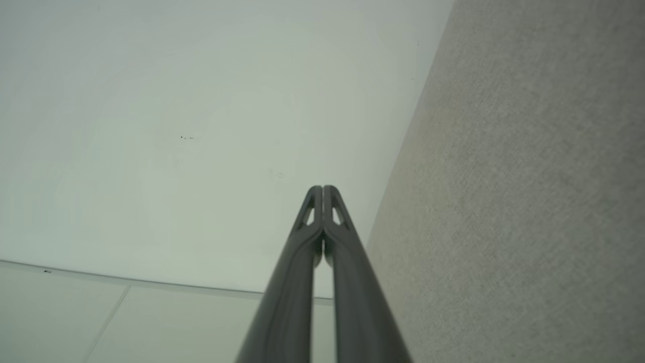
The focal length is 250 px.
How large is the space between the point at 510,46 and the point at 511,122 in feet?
0.199

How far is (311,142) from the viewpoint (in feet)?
2.121

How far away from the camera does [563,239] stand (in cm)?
13.3

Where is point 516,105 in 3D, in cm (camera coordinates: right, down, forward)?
(14.0, -5.2, 17.2)

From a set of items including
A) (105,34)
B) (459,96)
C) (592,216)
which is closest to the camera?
(592,216)

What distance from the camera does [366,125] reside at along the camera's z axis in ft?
2.013

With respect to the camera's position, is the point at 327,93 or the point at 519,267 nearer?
the point at 519,267

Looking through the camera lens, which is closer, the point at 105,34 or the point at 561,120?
the point at 561,120

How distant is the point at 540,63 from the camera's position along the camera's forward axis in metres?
0.156

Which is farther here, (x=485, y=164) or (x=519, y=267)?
(x=485, y=164)

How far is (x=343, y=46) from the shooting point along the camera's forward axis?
516 mm

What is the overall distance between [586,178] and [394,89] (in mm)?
484

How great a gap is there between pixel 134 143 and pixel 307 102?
1.584 feet

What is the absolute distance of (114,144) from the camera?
63.2cm

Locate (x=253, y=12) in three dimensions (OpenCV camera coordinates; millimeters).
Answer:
(-137, -334, 488)

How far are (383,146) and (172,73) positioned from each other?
0.539 m

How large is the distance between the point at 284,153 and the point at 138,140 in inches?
15.47

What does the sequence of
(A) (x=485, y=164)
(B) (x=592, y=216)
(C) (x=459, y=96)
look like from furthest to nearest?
(C) (x=459, y=96) > (A) (x=485, y=164) > (B) (x=592, y=216)

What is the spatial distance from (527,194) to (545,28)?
0.110 meters

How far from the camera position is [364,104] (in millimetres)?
585

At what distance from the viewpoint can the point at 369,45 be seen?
0.512 metres

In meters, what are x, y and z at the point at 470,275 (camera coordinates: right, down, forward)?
(0.124, 0.080, 0.202)

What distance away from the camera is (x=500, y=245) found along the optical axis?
0.174 meters
